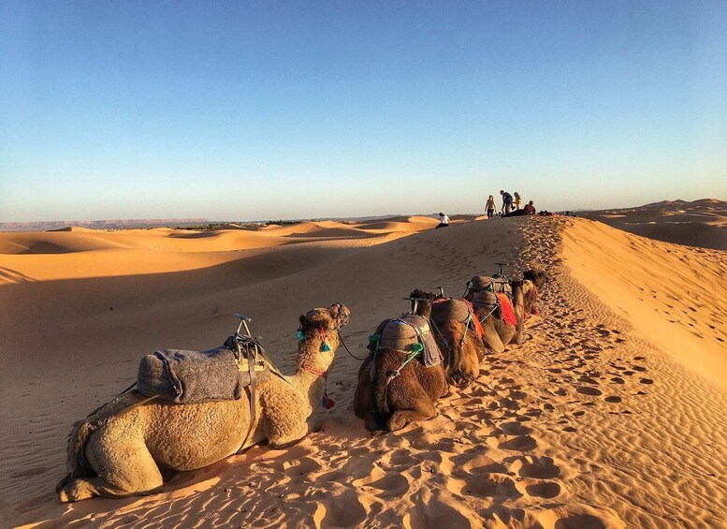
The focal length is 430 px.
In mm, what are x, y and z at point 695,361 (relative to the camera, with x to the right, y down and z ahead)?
(6394, 1873, 8336)

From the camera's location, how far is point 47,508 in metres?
3.49

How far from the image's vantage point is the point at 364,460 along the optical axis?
13.2 feet

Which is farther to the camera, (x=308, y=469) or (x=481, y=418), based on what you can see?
(x=481, y=418)

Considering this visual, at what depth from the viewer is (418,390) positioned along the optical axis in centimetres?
469

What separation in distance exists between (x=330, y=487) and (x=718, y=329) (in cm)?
1279

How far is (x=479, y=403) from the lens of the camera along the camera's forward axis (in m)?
5.30

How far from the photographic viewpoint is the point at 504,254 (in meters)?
13.9

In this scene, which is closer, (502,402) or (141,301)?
(502,402)

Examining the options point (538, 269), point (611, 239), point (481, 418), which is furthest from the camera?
point (611, 239)

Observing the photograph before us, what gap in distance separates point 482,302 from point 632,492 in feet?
11.2

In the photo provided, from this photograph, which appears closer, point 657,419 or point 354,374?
point 657,419

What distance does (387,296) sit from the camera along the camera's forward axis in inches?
535

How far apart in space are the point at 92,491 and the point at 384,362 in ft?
8.97

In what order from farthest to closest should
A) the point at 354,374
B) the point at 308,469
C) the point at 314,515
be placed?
the point at 354,374
the point at 308,469
the point at 314,515

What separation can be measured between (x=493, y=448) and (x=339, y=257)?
708 inches

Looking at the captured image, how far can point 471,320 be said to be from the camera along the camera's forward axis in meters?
5.98

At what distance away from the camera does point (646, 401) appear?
5.65 metres

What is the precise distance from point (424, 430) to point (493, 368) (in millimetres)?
2205

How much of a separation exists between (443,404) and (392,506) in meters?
2.12

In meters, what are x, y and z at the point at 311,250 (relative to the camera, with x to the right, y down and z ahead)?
(-3.12, -0.84, 25.78)

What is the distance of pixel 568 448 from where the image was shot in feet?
13.9

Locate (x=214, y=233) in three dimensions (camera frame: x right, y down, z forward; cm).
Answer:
(-1546, -321, 4500)
